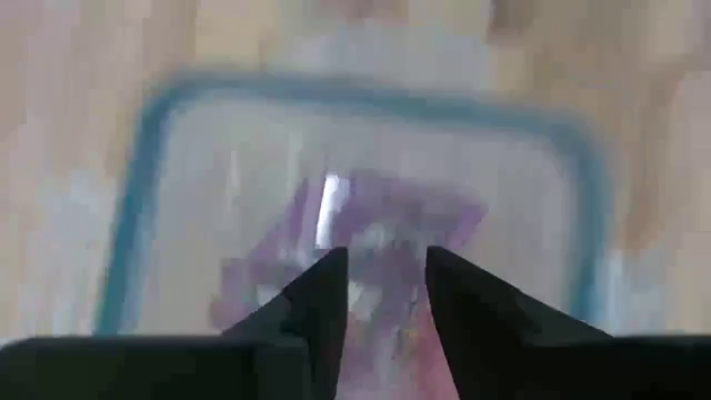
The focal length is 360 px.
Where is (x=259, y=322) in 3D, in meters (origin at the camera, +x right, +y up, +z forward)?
(-0.017, -0.020, 0.061)

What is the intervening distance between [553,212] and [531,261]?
0.04 m

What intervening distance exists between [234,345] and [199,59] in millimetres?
256

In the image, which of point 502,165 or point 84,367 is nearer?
point 84,367

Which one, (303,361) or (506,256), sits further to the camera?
(506,256)

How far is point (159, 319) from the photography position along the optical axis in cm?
22.4

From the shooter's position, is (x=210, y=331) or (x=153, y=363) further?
(x=210, y=331)

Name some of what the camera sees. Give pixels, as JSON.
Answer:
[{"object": "purple candy", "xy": [367, 211]}]

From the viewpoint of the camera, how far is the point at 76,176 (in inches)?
9.25

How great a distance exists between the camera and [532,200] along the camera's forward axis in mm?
229

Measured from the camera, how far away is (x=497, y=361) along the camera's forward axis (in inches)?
2.57

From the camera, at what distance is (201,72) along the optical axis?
24.3 cm

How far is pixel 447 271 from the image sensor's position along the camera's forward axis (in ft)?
0.29

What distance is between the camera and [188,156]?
0.24 metres

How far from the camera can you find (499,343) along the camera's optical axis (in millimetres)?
64

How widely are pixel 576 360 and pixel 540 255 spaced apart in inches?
7.78

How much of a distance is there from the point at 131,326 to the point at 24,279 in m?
0.08

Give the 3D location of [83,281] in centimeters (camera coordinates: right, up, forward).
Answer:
(-18.0, -5.1, 23.3)
